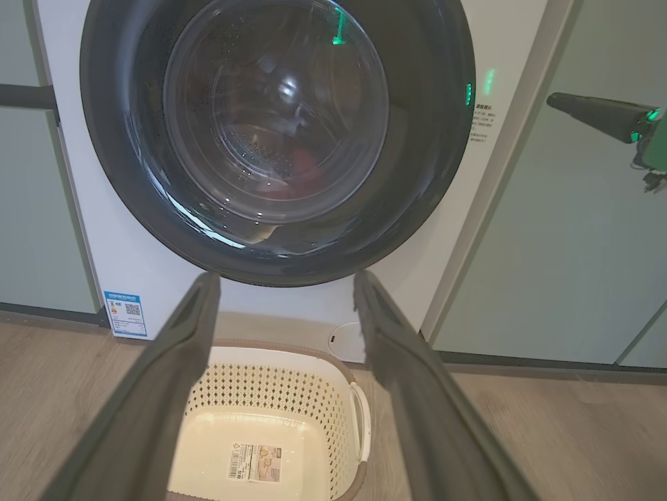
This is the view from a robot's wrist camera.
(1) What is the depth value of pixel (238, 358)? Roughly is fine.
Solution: 56 cm
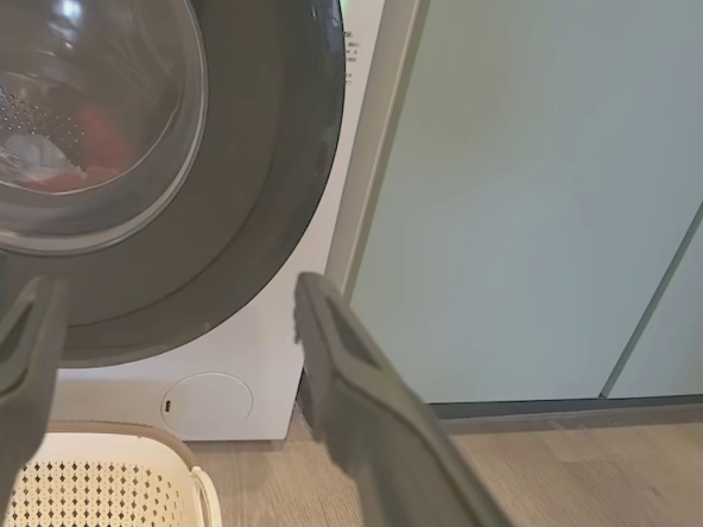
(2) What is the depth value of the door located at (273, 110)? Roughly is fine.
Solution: 49 cm
